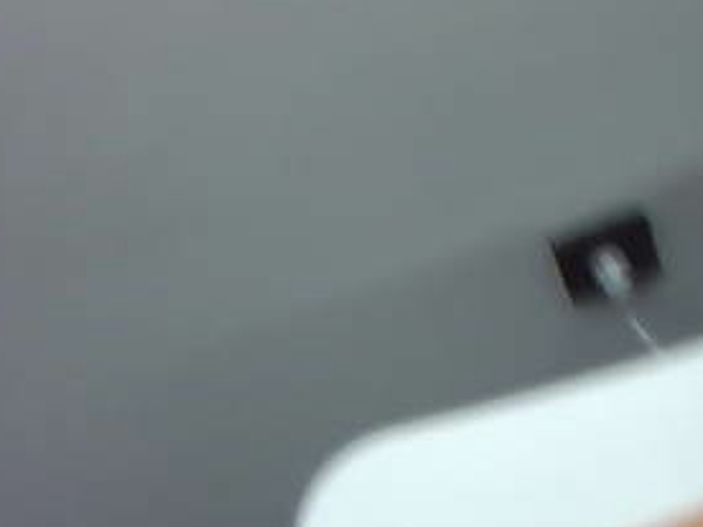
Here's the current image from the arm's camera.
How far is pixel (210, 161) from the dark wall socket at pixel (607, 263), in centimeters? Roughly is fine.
36 centimeters
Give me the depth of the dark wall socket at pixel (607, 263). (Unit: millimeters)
987 millimeters
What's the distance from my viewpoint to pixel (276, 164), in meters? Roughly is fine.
0.85 meters
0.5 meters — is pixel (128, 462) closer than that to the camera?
no
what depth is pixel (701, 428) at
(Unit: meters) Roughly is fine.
0.50 meters
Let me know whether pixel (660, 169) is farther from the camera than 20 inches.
yes
